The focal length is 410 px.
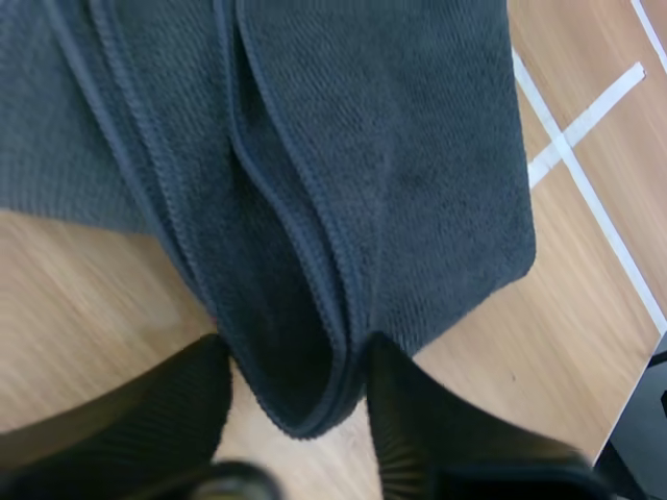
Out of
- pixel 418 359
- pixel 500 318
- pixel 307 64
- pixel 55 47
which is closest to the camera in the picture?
pixel 55 47

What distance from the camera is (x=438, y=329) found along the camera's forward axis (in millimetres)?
139

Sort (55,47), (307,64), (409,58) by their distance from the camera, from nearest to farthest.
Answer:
(55,47) → (307,64) → (409,58)

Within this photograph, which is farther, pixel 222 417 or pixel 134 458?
pixel 222 417

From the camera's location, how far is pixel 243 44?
124mm

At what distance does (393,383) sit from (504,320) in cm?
13.7

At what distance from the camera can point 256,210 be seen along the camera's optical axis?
0.408 ft

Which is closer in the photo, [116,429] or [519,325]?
[116,429]

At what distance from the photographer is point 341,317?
12.0 cm

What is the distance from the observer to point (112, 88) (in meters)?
0.109

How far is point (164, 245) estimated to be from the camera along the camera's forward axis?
112 mm

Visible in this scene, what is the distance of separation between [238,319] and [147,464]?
1.98 inches

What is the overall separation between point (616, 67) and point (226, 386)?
328mm

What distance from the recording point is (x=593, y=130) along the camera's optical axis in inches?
10.20

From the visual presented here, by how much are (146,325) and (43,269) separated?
34mm

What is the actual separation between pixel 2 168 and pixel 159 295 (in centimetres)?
5.4

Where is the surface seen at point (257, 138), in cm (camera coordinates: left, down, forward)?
(2.5, -3.4, 12.4)

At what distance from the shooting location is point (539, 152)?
231 millimetres

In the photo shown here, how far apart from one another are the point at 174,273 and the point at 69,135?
0.051m

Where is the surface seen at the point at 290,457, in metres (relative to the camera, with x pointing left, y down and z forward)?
(0.018, 0.076, 0.146)

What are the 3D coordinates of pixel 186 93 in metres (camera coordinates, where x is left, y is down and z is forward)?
(0.044, -0.044, 0.115)

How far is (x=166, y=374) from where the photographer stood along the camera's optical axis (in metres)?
0.089

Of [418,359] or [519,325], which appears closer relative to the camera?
[418,359]
